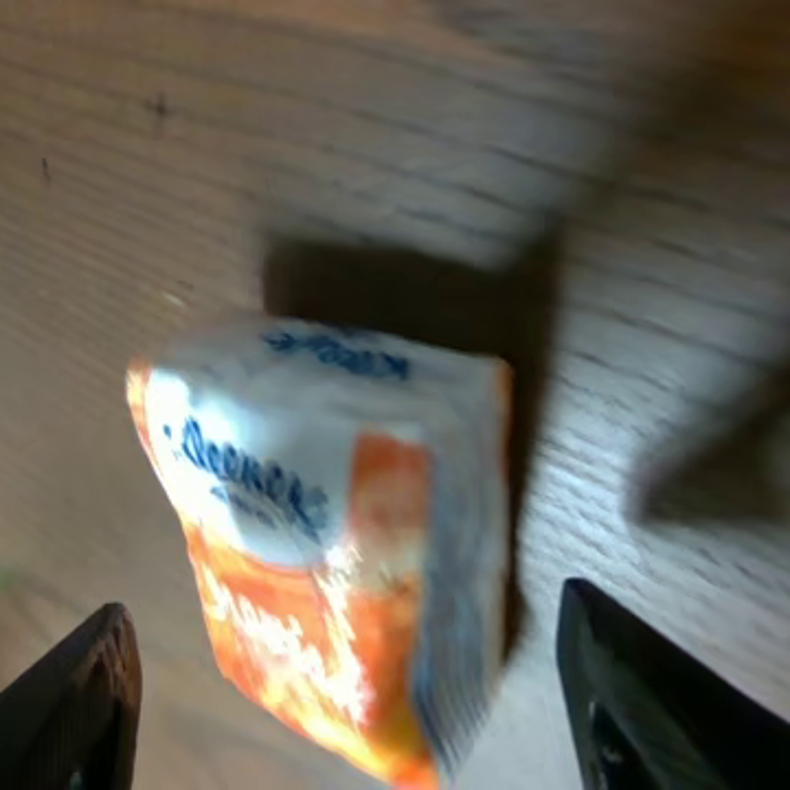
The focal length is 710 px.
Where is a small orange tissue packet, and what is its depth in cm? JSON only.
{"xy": [321, 429], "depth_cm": 8.8}
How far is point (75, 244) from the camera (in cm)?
14.7
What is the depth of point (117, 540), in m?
0.200
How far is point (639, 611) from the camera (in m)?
0.107
